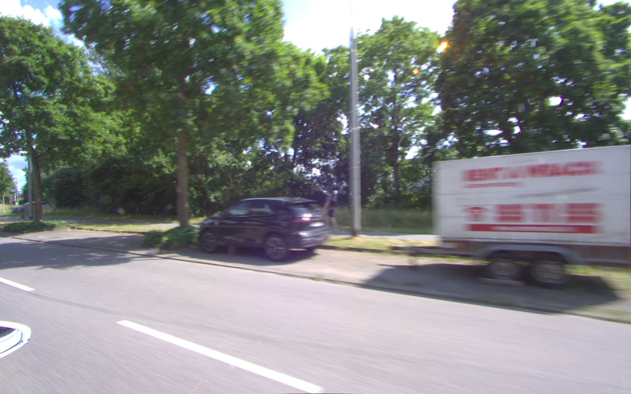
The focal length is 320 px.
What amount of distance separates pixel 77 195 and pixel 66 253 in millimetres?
41186

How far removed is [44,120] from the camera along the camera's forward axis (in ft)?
65.7

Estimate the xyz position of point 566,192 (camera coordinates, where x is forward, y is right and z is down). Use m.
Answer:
(5.48, 4.25, -0.16)

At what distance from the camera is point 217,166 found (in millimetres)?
24366

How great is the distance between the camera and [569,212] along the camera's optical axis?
5.48 metres

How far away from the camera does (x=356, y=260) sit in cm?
846

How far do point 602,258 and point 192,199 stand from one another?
904 inches

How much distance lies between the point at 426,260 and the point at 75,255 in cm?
1052

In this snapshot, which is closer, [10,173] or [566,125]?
[566,125]

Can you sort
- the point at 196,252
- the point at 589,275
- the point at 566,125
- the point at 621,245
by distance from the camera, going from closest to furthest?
the point at 621,245 < the point at 589,275 < the point at 196,252 < the point at 566,125

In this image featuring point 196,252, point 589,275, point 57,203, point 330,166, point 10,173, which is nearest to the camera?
point 589,275

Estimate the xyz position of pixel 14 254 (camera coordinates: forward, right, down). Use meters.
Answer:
(10.37, -9.68, 1.61)

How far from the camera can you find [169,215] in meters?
25.3

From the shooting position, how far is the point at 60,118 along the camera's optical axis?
57.6 feet

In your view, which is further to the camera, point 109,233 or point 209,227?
point 109,233

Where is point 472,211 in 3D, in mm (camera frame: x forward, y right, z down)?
(6283, 3044, 163)

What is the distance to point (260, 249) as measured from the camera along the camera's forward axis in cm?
1032

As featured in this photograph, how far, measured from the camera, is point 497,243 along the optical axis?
6.04 metres

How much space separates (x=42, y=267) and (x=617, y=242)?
1225 centimetres

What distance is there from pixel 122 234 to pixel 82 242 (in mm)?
2387

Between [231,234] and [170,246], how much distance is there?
2916mm

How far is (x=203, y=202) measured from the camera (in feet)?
80.3

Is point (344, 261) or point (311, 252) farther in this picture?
point (311, 252)
